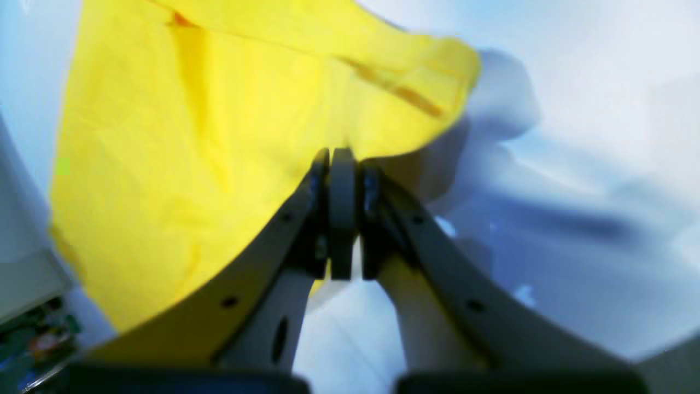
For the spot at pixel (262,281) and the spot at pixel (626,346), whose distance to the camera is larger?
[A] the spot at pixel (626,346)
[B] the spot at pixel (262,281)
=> A
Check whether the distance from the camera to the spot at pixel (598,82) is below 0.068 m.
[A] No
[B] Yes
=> A
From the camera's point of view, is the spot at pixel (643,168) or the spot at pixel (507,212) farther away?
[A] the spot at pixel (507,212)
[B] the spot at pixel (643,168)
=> A
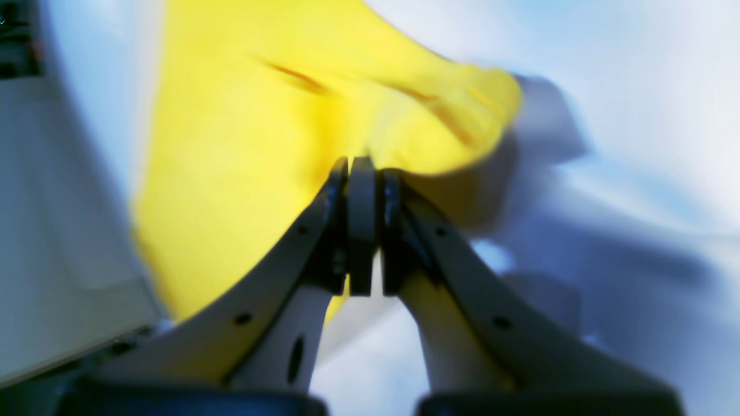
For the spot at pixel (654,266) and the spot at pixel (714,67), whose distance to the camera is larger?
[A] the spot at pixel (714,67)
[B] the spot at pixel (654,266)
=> B
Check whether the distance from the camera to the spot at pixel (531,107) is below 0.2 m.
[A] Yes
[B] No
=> A
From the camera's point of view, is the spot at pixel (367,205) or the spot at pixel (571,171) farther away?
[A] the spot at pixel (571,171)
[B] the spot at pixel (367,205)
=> A
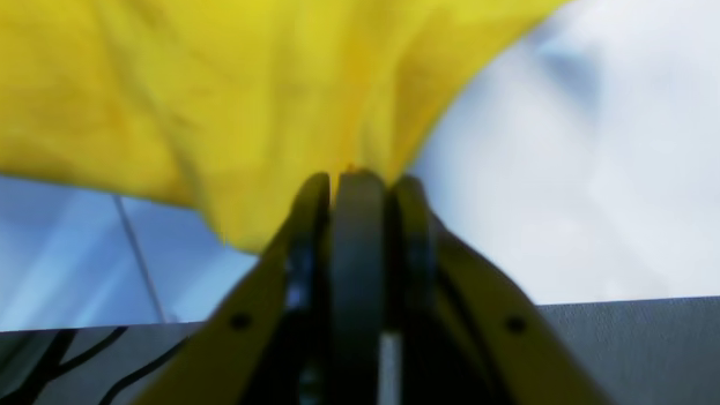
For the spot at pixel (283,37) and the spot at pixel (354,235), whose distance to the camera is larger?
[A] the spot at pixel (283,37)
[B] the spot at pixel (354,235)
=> A
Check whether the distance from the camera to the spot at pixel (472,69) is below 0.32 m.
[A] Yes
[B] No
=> A
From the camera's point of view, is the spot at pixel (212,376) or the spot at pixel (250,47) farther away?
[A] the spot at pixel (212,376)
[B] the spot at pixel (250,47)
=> B
